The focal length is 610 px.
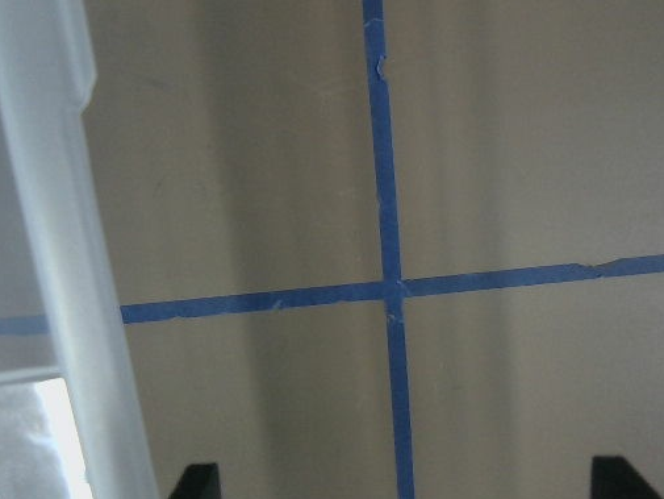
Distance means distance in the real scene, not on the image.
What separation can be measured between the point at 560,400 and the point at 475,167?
0.145 meters

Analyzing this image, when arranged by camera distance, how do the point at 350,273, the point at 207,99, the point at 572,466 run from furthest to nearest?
the point at 572,466
the point at 350,273
the point at 207,99

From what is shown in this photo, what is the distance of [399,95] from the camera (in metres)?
0.306

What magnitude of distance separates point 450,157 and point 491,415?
14.9cm

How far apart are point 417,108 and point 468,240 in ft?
0.244

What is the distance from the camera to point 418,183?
31.6 centimetres

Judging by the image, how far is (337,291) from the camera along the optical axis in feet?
1.072

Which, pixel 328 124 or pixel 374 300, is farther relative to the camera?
pixel 374 300

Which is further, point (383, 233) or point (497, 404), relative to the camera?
point (497, 404)

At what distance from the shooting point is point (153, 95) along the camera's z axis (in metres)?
0.301

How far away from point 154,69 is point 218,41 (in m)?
0.034

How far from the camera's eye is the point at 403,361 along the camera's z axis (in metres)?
0.337

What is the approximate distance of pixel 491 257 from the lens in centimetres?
32.6

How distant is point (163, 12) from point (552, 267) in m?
0.237

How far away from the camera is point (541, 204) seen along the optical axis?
0.322m

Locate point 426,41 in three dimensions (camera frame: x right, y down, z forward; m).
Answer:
(0.047, -0.103, 0.301)

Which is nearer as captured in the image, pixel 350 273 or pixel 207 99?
pixel 207 99

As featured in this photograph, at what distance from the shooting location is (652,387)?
34.8 centimetres

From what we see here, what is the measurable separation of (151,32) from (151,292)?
0.129m

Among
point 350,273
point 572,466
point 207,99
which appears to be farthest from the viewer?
point 572,466

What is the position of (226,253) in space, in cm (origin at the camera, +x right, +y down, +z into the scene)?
(-5.4, 0.2, 31.9)

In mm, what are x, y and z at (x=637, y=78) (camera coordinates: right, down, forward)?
(157, -88, 309)

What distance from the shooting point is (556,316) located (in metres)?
0.335
